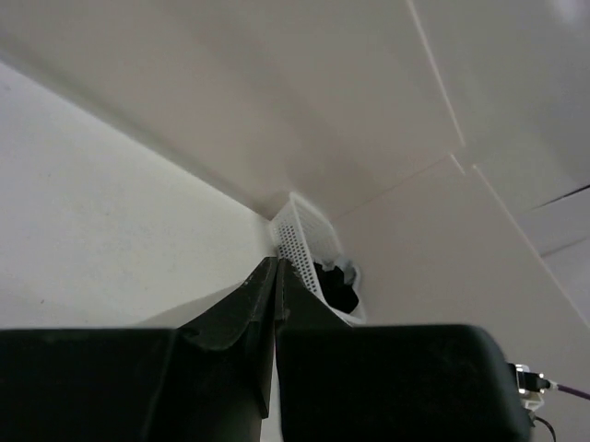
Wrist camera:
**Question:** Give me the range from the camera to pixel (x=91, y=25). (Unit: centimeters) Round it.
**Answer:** About 54 cm

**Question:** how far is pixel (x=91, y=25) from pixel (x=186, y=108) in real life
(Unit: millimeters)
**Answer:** About 198 mm

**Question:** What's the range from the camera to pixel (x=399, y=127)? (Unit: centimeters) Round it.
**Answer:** About 85 cm

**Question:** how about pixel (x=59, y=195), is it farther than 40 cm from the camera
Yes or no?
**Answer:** Yes

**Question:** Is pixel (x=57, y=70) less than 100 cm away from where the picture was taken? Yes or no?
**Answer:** Yes

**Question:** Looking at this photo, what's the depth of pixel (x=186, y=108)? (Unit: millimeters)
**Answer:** About 688 mm

